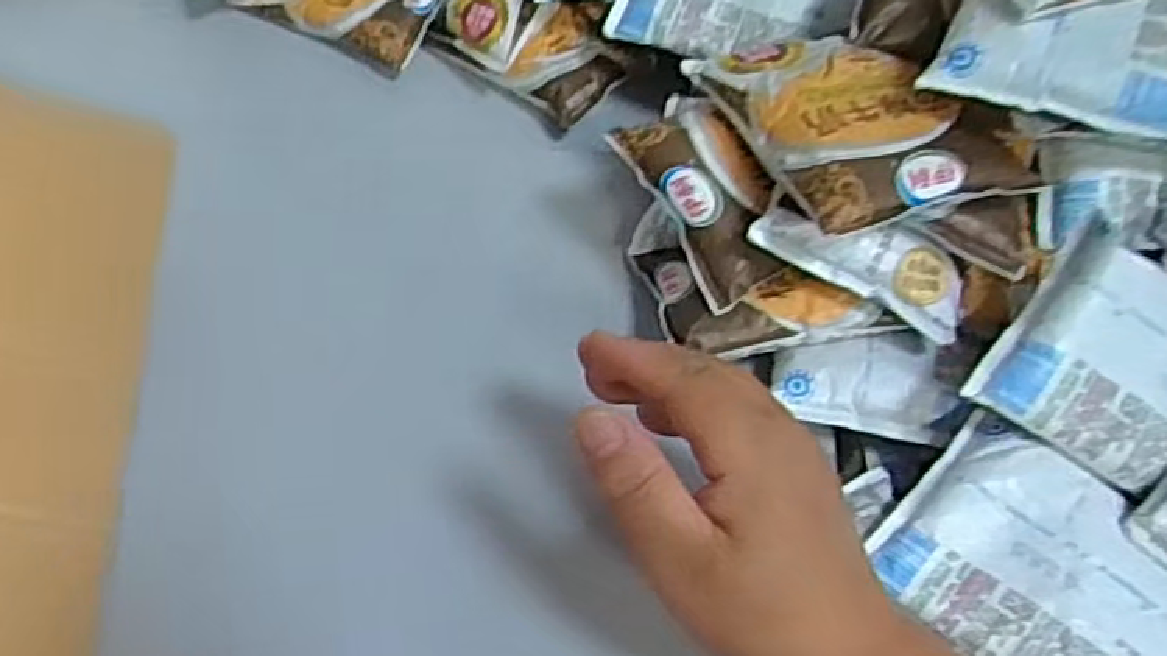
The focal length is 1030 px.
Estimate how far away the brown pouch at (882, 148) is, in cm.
43.0
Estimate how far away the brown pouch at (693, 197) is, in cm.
45.4
